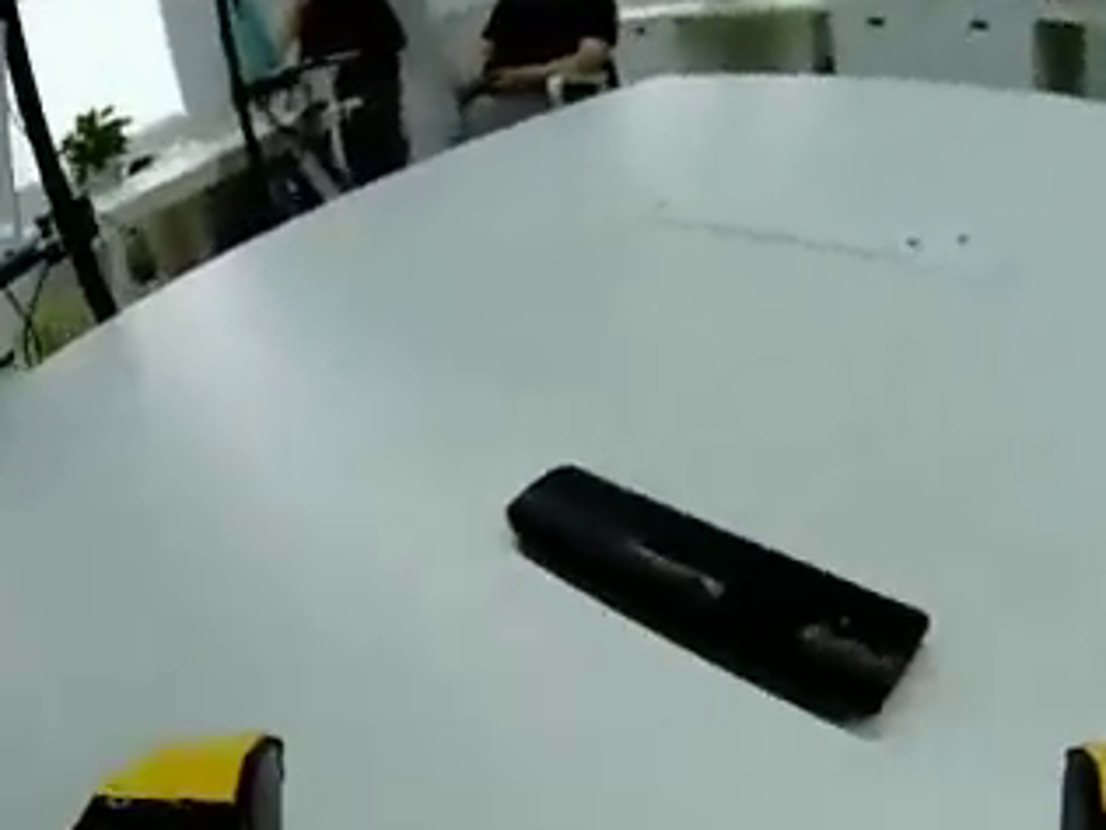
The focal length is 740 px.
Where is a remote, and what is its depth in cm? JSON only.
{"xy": [715, 593], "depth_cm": 21.8}
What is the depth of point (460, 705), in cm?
20.5
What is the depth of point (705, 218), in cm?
52.9
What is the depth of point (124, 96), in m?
2.652
